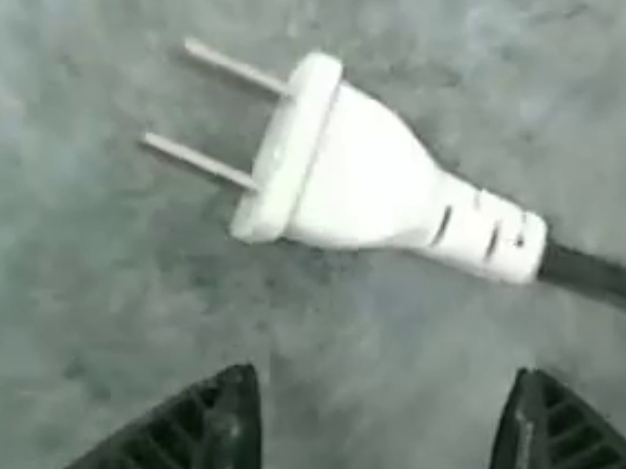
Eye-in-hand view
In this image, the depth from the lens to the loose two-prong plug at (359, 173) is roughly 139 mm.
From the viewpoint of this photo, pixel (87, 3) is 148 mm away.
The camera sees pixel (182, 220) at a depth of 147 mm.
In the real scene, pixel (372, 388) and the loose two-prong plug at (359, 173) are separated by 33 mm, point to point.
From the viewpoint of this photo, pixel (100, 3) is 148 mm away.
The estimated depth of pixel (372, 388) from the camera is 149 mm.
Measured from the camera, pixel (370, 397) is 149 mm away.
